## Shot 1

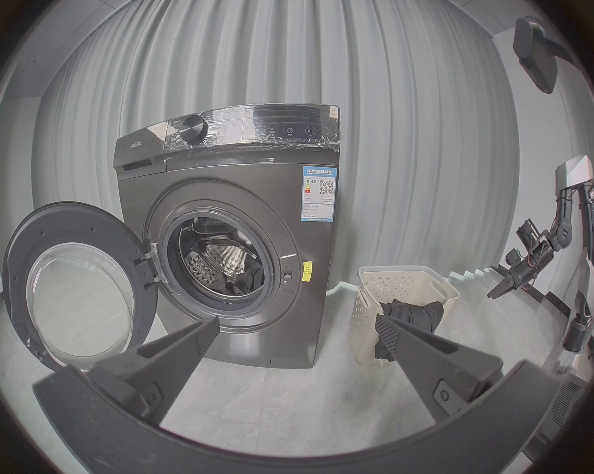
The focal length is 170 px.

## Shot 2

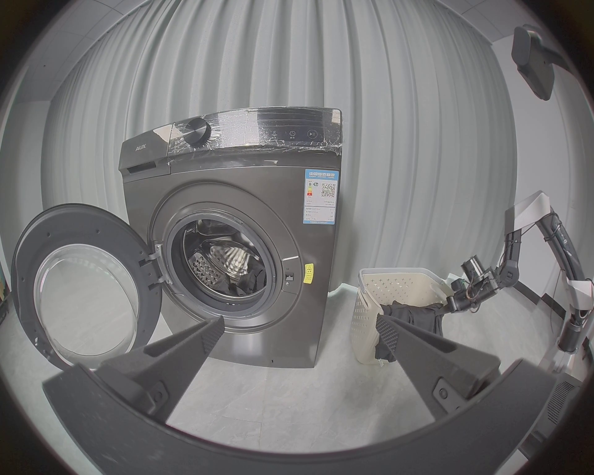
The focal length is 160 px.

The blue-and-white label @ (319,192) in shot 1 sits 0.32 meters from the camera.
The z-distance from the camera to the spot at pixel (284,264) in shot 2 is 0.38 meters.
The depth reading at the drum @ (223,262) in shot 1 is 0.71 meters.
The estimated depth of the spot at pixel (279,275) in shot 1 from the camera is 0.40 meters.
